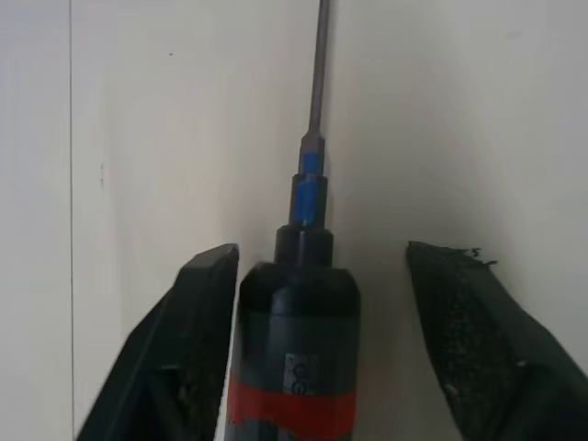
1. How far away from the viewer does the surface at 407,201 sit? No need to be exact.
approximately 0.10m
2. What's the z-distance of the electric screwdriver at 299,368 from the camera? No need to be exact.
approximately 0.08m
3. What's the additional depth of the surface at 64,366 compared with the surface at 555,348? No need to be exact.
approximately 0.11m
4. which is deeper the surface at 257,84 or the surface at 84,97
the surface at 84,97
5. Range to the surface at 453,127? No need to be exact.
approximately 0.10m
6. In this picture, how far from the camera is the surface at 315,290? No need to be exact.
approximately 0.09m
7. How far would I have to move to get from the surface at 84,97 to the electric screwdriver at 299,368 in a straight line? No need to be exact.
approximately 0.17m
